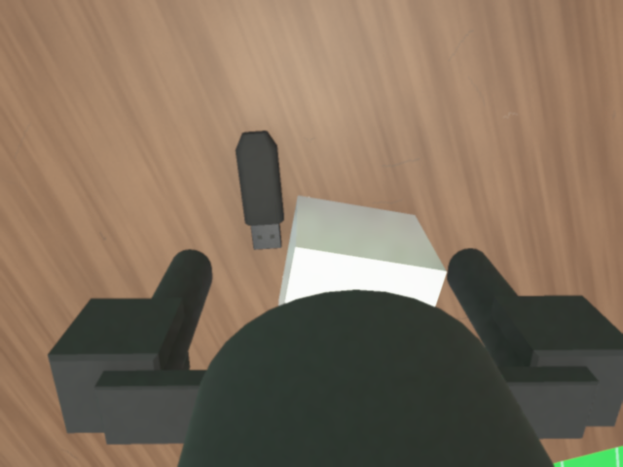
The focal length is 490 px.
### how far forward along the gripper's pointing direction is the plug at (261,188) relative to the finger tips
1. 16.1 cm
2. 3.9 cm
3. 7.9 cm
2. 3.9 cm

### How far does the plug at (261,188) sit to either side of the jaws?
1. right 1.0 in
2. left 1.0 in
2. left 1.0 in

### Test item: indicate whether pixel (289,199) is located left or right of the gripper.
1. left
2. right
1. left

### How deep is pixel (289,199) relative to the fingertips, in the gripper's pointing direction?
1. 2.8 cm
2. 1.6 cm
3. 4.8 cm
3. 4.8 cm

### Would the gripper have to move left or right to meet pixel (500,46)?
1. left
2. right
2. right

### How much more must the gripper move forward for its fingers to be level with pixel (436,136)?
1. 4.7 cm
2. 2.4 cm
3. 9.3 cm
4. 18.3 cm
1. 4.7 cm

